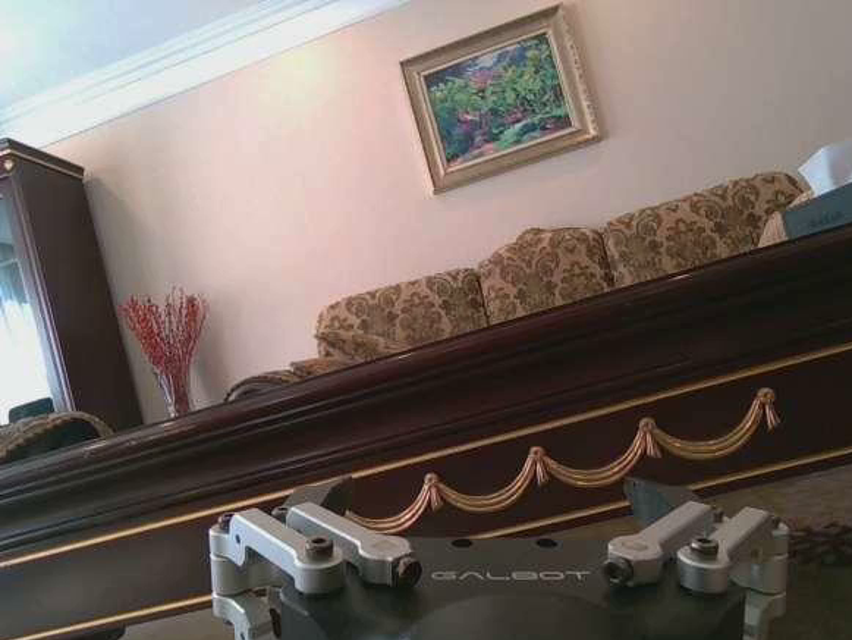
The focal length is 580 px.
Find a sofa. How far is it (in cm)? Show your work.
Location: (557, 272)
Edges: (315, 333), (802, 193)
Size in pixels = sqrt((802 - 315)**2 + (333 - 193)**2) = 507 px
Physical size ~ 199.3 cm
Depth = focal length * physical size / size in pixels = 580 * 199.3 / 507 = 228.0 cm
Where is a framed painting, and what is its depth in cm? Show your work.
Location: (499, 96)
Edges: (417, 126), (582, 70)
Size in pixels = sqrt((582 - 417)**2 + (126 - 70)**2) = 174 px
Physical size ~ 79.4 cm
Depth = focal length * physical size / size in pixels = 580 * 79.4 / 174 = 264.7 cm
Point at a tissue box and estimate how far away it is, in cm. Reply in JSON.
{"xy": [839, 203], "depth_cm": 82.1}
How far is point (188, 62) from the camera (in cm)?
291.7
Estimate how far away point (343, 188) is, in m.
2.778
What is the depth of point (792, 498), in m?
1.319
